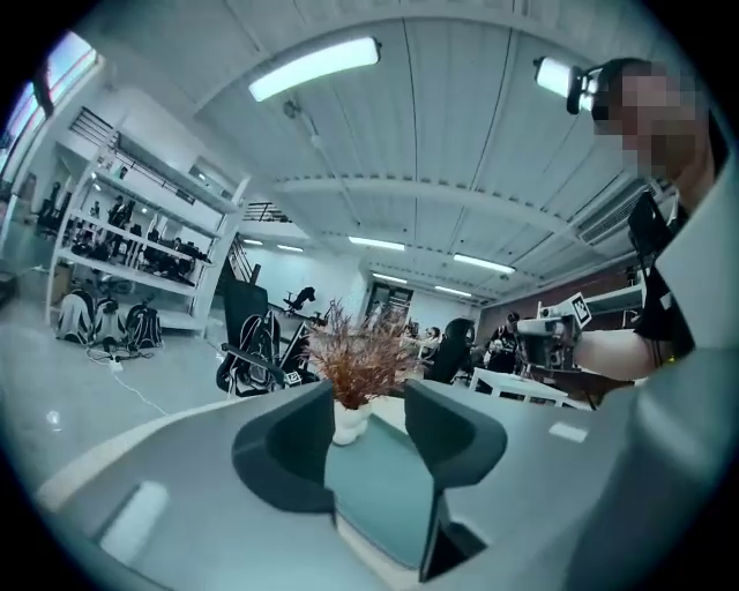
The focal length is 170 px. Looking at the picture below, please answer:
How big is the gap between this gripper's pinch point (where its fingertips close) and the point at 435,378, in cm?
115.5

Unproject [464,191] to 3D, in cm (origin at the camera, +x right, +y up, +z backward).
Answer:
(128.3, 138.1, -194.4)

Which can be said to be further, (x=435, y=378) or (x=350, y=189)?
(x=350, y=189)

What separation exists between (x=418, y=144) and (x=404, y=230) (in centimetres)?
201.6

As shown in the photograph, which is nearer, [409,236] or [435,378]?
[435,378]

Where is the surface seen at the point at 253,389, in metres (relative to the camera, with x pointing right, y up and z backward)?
(-0.611, -0.508, -0.761)

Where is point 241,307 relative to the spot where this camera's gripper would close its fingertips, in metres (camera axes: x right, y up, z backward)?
(-0.743, -0.023, -0.774)

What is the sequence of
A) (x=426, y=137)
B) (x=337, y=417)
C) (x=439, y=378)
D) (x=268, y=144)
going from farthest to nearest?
(x=268, y=144) → (x=426, y=137) → (x=439, y=378) → (x=337, y=417)

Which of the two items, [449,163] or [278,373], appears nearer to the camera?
[278,373]

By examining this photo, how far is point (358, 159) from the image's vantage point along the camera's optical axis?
2017 millimetres

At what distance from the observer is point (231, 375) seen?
71.2 cm

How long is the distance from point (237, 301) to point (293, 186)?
2767mm

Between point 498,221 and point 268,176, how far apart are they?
13.445ft

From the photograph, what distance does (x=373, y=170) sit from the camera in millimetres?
2146

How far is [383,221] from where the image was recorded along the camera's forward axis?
342.1 centimetres

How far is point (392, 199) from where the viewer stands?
2.674 m

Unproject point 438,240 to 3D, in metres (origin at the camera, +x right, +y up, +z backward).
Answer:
(1.503, 1.161, -3.510)

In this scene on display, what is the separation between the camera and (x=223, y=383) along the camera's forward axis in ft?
2.301

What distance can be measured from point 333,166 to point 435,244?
2.618m

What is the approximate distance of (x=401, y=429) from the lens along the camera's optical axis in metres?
0.352

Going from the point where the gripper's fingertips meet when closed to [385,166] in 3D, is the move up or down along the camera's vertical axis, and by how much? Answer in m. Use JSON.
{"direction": "up", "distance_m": 1.772}

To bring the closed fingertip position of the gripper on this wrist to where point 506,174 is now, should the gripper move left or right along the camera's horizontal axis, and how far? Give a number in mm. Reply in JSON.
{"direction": "right", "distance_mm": 1589}

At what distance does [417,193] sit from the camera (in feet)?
7.062

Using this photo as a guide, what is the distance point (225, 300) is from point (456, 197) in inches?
103.08

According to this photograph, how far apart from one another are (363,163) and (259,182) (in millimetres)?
1993

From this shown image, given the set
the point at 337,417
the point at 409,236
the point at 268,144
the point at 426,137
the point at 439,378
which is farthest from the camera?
the point at 409,236

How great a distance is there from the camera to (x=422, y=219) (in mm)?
2984
